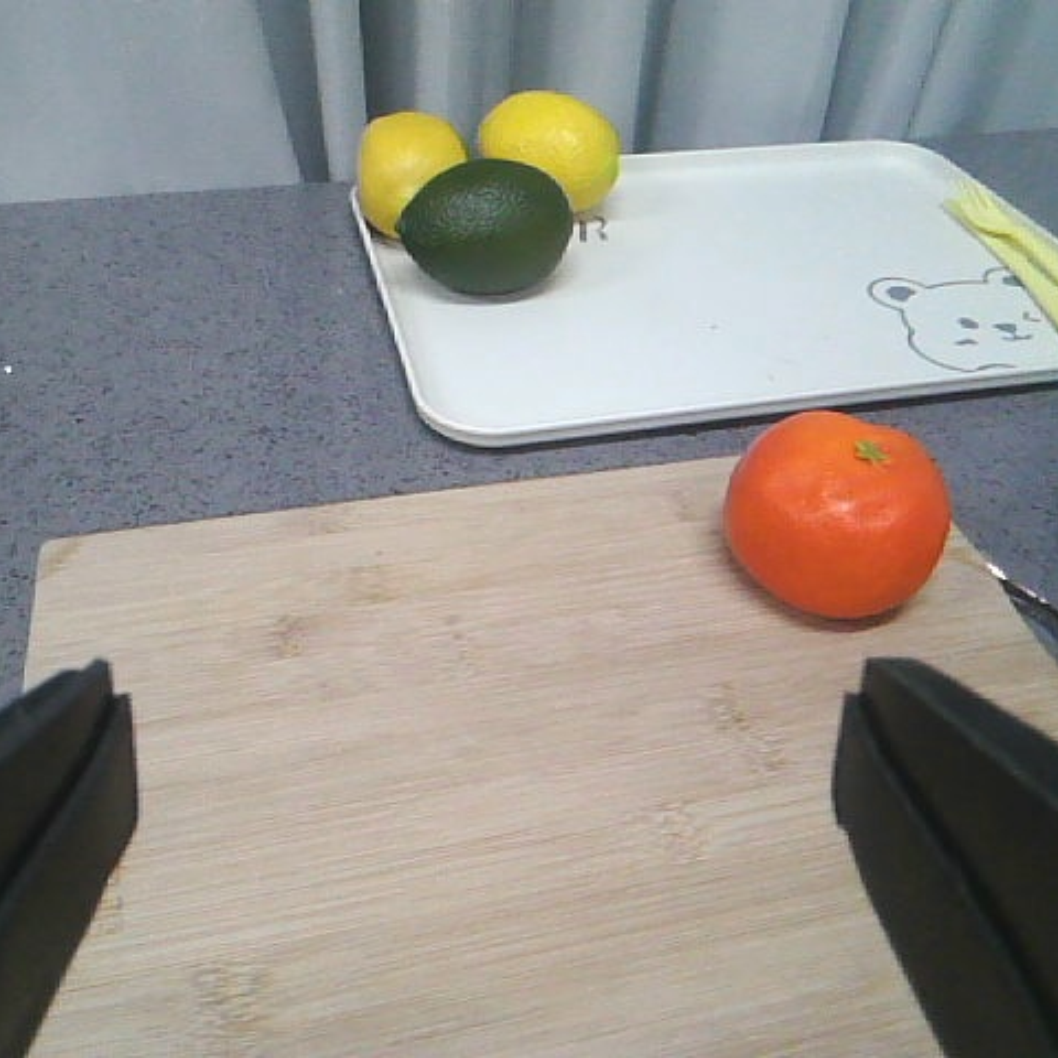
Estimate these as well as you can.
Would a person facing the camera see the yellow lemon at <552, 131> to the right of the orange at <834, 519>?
Yes
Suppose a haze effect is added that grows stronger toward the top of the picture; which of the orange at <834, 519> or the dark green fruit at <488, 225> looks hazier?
The dark green fruit
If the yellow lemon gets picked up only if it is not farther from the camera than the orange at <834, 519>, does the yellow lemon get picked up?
No
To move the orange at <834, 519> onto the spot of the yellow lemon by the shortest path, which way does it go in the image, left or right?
Left
